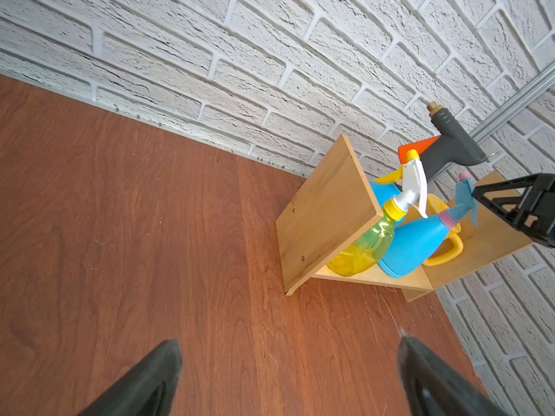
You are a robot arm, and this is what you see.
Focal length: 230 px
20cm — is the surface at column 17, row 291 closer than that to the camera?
No.

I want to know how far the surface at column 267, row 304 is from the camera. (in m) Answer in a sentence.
In camera coordinates, the surface at column 267, row 304 has a depth of 0.382m.

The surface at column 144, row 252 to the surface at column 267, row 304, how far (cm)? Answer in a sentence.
Between the surface at column 144, row 252 and the surface at column 267, row 304, the distance is 19.8cm.

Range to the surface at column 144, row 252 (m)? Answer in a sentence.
In this image, the depth of the surface at column 144, row 252 is roughly 0.340m.

